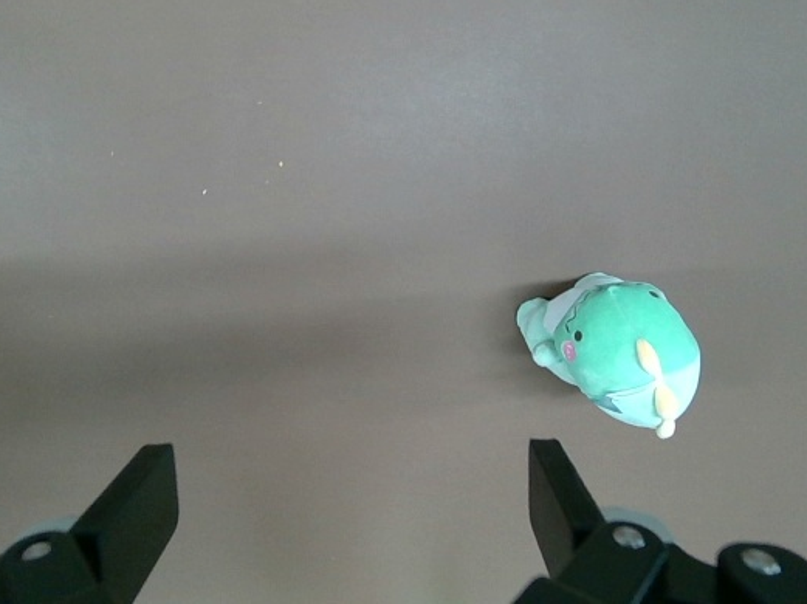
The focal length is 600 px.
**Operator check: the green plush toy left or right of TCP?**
right

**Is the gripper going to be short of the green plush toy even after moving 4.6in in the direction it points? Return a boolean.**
true

